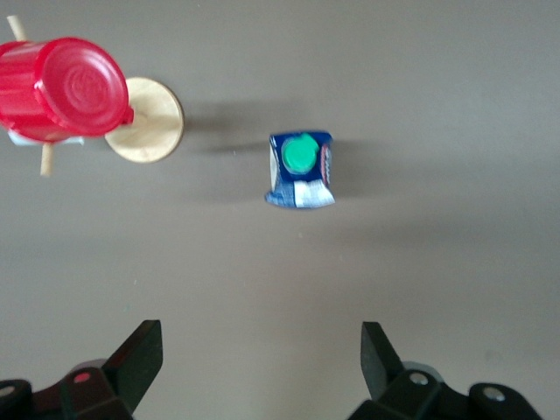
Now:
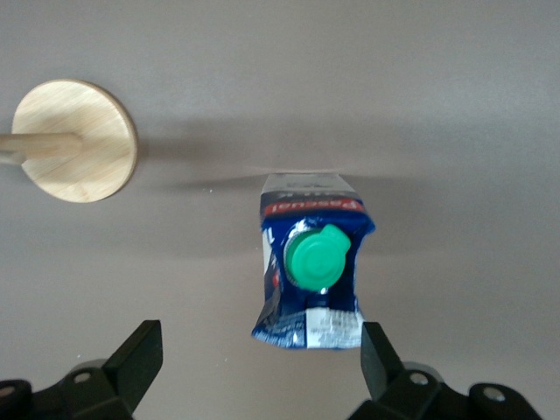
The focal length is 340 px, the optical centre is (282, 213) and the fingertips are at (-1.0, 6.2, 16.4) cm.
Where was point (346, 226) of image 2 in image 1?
[316, 138]
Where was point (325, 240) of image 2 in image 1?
[303, 143]
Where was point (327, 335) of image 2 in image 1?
[307, 199]
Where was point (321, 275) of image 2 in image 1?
[302, 163]
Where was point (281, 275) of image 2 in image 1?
[280, 164]
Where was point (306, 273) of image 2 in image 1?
[294, 162]
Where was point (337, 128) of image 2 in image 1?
[322, 106]
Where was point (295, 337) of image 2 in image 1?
[289, 199]
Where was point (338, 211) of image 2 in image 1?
[311, 131]
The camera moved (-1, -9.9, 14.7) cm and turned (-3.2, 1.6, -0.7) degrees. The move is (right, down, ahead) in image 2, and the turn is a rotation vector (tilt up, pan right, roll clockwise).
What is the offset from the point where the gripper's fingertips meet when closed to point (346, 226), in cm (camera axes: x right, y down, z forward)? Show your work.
Same point in image 1: (316, 138)
Lens distortion: small
With the camera's turn undone = (316, 138) rotated by (3.2, -1.6, 0.7) degrees = (308, 118)
Shift in y = 118 - 226 = -108 px
Pixels from centre = 118 - 213 = -95 px
Depth = (focal length * move down - pixels from centre * move ahead) / shift = (340 * (-9.9) - (-95) * 14.7) / (-108) = (-3366 - (-1396.5)) / (-108) = -1969.5 / (-108) = 18.2 cm
Right of the camera = (x - centre x) * depth / focal length = (346 - 282) * 18.2 / 340 = 3.4 cm
Down from the camera = (y - centre y) * depth / focal length = (226 - 213) * 18.2 / 340 = 0.7 cm
From the fingertips = (right, down, depth) - fingertips = (3.4, 0.7, 18.2) - (-1.0, 6.2, 16.4) = (4.4, -5.5, 1.8) cm
Between the fingers? no
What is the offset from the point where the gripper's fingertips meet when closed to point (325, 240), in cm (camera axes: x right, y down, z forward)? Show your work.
Same point in image 1: (303, 143)
Lens distortion: small
With the camera's turn undone = (303, 143) rotated by (3.2, -1.6, 0.7) degrees = (295, 123)
Shift in y = 123 - 240 = -117 px
Pixels from centre = 123 - 213 = -90 px
Depth = (focal length * move down - pixels from centre * move ahead) / shift = (340 * (-9.9) - (-90) * 14.7) / (-117) = (-3366 - (-1323)) / (-117) = -2043 / (-117) = 17.5 cm
Right of the camera = (x - centre x) * depth / focal length = (325 - 282) * 17.5 / 340 = 2.2 cm
Down from the camera = (y - centre y) * depth / focal length = (240 - 213) * 17.5 / 340 = 1.4 cm
From the fingertips = (right, down, depth) - fingertips = (2.2, 1.4, 17.5) - (-1.0, 6.2, 16.4) = (3.2, -4.8, 1.1) cm
Between the fingers? no
